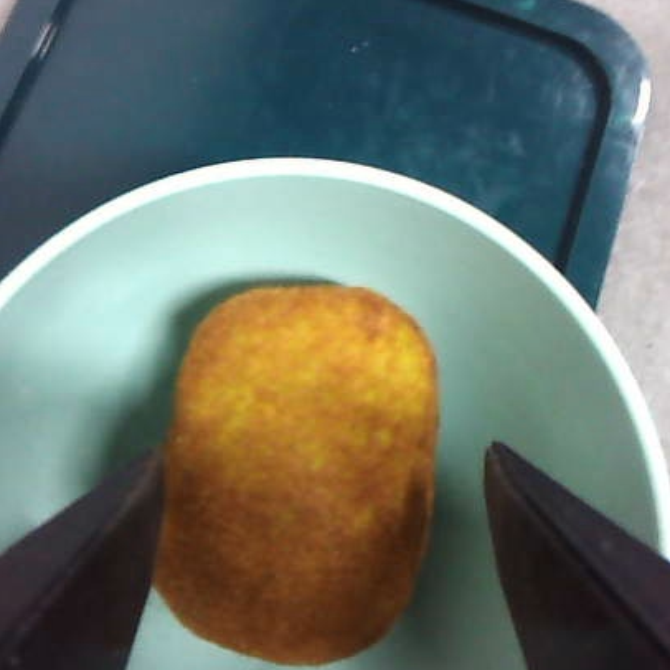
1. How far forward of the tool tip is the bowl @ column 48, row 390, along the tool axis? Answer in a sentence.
The approach depth from the fingertips to the bowl @ column 48, row 390 is about 2.4 centimetres.
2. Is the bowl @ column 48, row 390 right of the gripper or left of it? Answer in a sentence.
With respect to the fingers, the bowl @ column 48, row 390 is located on the left.
